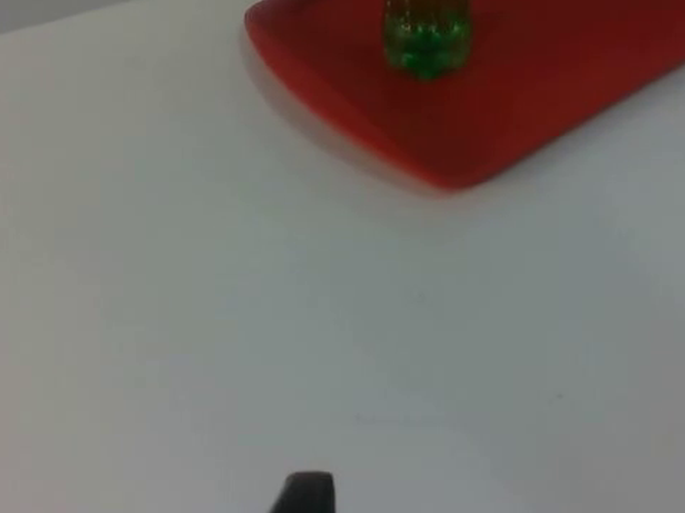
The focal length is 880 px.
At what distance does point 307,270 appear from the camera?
20.70 inches

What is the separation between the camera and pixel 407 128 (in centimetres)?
59.7

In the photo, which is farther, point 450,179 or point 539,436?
point 450,179

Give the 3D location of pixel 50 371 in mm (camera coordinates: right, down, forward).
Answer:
(-161, 64, 489)

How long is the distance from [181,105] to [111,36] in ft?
0.374

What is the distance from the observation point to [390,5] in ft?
2.013

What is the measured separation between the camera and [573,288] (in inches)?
19.71

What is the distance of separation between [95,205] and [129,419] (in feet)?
0.563

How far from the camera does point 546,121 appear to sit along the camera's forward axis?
59.4 centimetres

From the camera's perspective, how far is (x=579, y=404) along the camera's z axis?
0.448m

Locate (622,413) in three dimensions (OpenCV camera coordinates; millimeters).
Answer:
(142, 80, 443)

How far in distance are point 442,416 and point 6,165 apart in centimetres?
35.5

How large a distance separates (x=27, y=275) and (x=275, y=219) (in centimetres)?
15.4

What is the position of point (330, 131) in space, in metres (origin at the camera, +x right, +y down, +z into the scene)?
(-0.008, -0.087, 0.612)

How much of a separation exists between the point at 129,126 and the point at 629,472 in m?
0.407

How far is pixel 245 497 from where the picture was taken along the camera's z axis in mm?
428

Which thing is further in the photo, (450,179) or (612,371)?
(450,179)

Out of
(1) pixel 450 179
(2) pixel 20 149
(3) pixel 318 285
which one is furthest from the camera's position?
(2) pixel 20 149

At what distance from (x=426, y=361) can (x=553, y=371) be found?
0.222ft

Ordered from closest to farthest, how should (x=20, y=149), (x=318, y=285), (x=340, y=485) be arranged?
(x=340, y=485) < (x=318, y=285) < (x=20, y=149)

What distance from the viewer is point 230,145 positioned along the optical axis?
0.609 m

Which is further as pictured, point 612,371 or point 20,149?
point 20,149

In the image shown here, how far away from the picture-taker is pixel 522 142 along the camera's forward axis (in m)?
0.580
